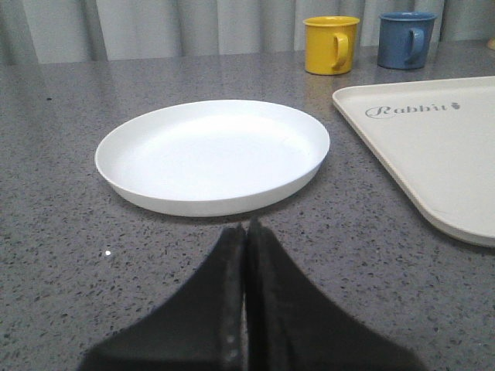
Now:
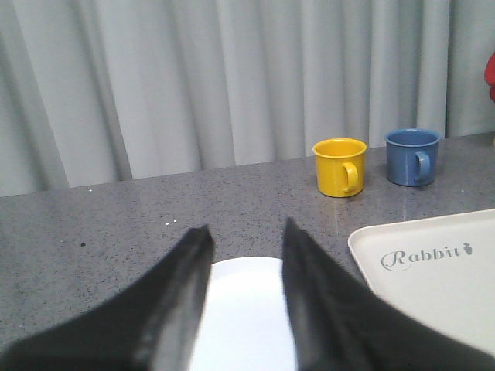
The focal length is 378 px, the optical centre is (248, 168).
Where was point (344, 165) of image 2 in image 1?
[335, 34]
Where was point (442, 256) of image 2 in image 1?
[428, 110]
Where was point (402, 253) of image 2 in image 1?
[387, 107]
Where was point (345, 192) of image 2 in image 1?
[333, 67]
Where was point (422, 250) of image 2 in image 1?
[408, 106]
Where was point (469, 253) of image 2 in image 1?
[457, 108]
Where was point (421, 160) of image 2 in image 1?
[415, 35]
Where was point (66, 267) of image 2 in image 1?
[28, 113]
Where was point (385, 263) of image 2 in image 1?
[369, 114]
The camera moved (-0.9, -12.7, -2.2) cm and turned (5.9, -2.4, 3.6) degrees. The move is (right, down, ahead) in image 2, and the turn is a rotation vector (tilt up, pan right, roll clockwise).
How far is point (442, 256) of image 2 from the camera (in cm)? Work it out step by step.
Match in image 1: (428, 110)
Lens distortion: small
Without the rotation = (428, 110) rotated by (-5.9, 2.4, -3.6) degrees = (443, 137)
Disparity in y = 137 − 256 = -119 px
Pixels from centre = 137 − 168 = -31 px
Depth = (focal length × move down − pixels from centre × move ahead) / disparity = (378 × (-12.7) − (-31) × (-2.2)) / (-119) = (-4800.6 − 68.2) / (-119) = -4868.8 / (-119) = 40.9 cm
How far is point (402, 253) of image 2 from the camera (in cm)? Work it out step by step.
Match in image 1: (387, 107)
Lens distortion: small
Without the rotation = (387, 107) rotated by (-5.9, 2.4, -3.6) degrees = (400, 137)
Disparity in y = 137 − 253 = -116 px
Pixels from centre = 137 − 168 = -31 px
Depth = (focal length × move down − pixels from centre × move ahead) / disparity = (378 × (-12.7) − (-31) × (-2.2)) / (-116) = (-4800.6 − 68.2) / (-116) = -4868.8 / (-116) = 42.0 cm
